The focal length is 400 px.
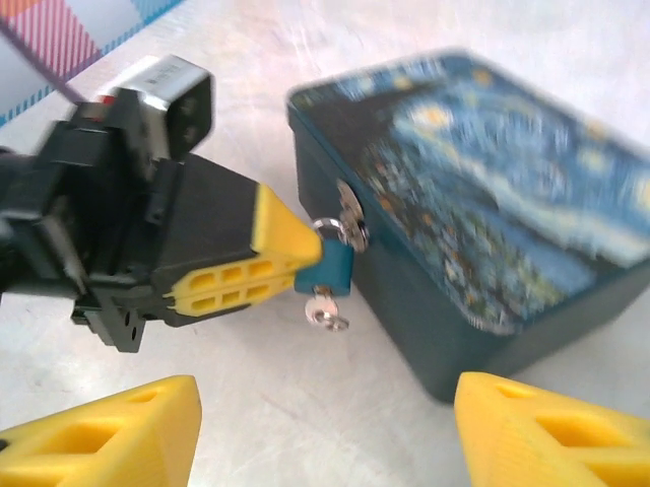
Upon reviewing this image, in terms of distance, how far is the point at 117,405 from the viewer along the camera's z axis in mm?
75

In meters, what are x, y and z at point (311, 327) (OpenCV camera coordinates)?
(-0.006, 0.052, 0.254)

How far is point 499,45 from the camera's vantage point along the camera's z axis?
0.37 m

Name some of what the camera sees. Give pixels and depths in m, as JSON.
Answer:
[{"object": "tiny blue padlock", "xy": [331, 272], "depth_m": 0.173}]

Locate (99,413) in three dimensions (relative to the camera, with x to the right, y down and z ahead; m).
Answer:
(-0.041, 0.031, 0.072)

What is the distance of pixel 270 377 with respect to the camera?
0.794 feet

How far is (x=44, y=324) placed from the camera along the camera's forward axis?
313 mm

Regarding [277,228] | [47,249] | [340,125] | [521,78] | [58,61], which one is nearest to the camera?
[47,249]

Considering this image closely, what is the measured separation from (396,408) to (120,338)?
0.470 feet

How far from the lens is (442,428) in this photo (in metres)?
0.20

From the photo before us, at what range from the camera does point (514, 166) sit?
178 millimetres

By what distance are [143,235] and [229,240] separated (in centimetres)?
3.3

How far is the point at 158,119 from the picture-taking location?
18.7 cm

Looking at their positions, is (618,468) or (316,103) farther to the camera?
(316,103)

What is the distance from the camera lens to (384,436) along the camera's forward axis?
0.685ft

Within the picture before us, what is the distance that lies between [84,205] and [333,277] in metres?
0.10

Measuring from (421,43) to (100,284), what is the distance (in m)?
0.39
